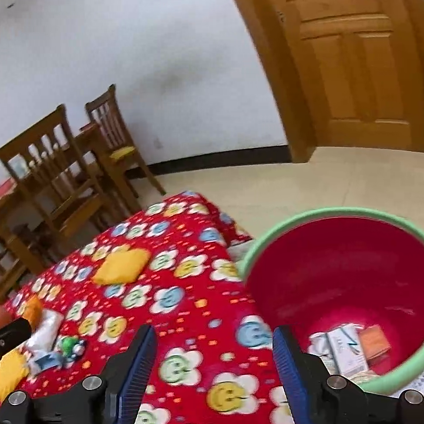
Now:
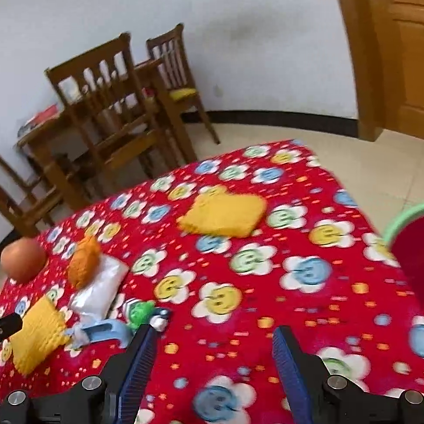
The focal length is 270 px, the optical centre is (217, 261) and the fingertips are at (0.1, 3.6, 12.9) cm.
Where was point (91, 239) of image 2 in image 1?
[35, 298]
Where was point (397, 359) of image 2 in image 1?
[224, 350]
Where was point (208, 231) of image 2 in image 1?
[111, 282]
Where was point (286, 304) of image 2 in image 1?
[151, 323]
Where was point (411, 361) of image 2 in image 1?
[237, 350]
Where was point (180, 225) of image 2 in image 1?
[94, 280]
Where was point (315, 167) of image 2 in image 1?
[193, 214]
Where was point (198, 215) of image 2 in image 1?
[103, 271]
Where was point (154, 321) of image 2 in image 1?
[75, 348]
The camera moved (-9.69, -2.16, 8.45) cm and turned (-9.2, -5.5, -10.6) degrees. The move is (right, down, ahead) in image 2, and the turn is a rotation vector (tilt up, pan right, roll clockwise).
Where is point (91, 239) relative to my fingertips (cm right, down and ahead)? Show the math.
In image 1: (35, 298)
Lens distortion: too large to triangulate
Depth: about 24.2 cm
Right of the camera: about -12.3 cm
Down from the camera: about -2.1 cm
Offset = (right, down, depth) - fingertips = (-12.3, -2.1, 24.2) - (0.1, 3.6, 12.9) = (-12.4, -5.7, 11.3) cm
Between the fingers? no
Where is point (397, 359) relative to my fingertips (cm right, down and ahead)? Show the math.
In image 1: (224, 350)
Lens distortion: too large to triangulate
Depth: about 13.2 cm
Right of the camera: about 11.2 cm
Down from the camera: about 6.1 cm
Offset = (right, down, depth) - fingertips = (11.2, 6.1, 13.2) - (0.1, 3.6, 12.9) = (11.1, 2.5, 0.3) cm
Between the fingers? no
